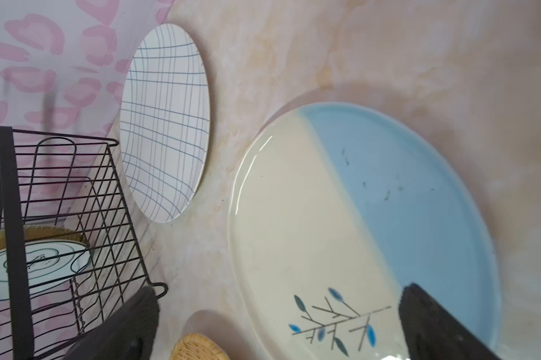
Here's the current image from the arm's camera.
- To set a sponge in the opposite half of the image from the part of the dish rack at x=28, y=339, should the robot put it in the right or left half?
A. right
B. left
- A.
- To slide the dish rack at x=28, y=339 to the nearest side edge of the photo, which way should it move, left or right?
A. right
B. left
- B.
